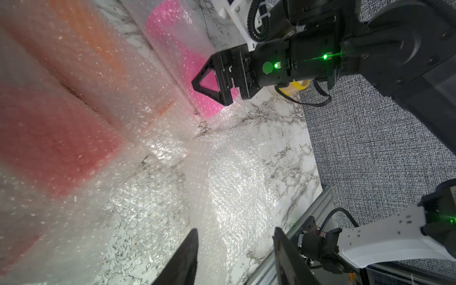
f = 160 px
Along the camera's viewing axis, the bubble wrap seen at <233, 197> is 358 millimeters out.
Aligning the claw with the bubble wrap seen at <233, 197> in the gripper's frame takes 2 millimeters to the right and 171 millimeters down.
